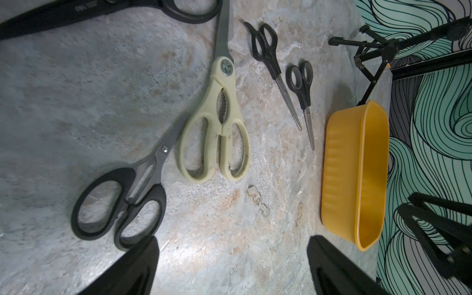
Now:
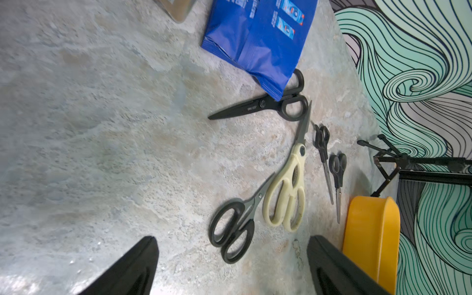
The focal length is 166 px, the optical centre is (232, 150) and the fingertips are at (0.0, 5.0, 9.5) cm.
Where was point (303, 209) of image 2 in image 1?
[251, 147]
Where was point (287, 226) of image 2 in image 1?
[227, 175]
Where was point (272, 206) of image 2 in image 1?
[197, 157]
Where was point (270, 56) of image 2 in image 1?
out of view
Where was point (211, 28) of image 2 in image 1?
out of view
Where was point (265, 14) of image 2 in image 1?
out of view
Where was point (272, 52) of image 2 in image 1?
out of view
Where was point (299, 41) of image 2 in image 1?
out of view
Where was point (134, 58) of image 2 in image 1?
out of view
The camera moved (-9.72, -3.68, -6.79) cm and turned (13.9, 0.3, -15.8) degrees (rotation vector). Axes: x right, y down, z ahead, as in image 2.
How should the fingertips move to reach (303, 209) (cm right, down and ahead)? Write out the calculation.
Same point in image 1: (251, 147)
Lens distortion: small
With the camera's turn undone = (251, 147) rotated by (-13.9, -0.3, 15.8) degrees = (245, 193)
Parallax in x = 245 - 303 = -58 px
Pixels from centre = 245 - 232 = 13 px
Depth = (focal length * move right - pixels from centre * move ahead) / parallax = (166 * (-9.72) - 13 * (-6.79)) / (-58) = (-1613.52 - (-88.27)) / (-58) = -1525.25 / (-58) = 26.3 cm
Right of the camera ~ 11.3 cm
Down from the camera ~ 8.8 cm
From the fingertips = (right, down, depth) - fingertips = (11.3, 8.8, 26.3) - (0.0, 5.0, 9.5) = (11.3, 3.8, 16.8) cm
Would closing now pinch that exact spot? no
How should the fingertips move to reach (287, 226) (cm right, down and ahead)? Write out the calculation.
Same point in image 1: (227, 175)
Lens distortion: small
With the camera's turn undone = (227, 175) rotated by (-13.9, -0.3, 15.8) degrees = (213, 215)
Parallax in x = 213 - 287 = -74 px
Pixels from centre = 213 - 232 = -19 px
Depth = (focal length * move right - pixels from centre * move ahead) / parallax = (166 * (-9.72) - (-19) * (-6.79)) / (-74) = (-1613.52 - 129.01) / (-74) = -1742.53 / (-74) = 23.5 cm
Right of the camera ~ 7.8 cm
Down from the camera ~ 10.1 cm
From the fingertips = (right, down, depth) - fingertips = (7.8, 10.1, 23.5) - (0.0, 5.0, 9.5) = (7.8, 5.1, 14.0) cm
Would closing now pinch that exact spot? no
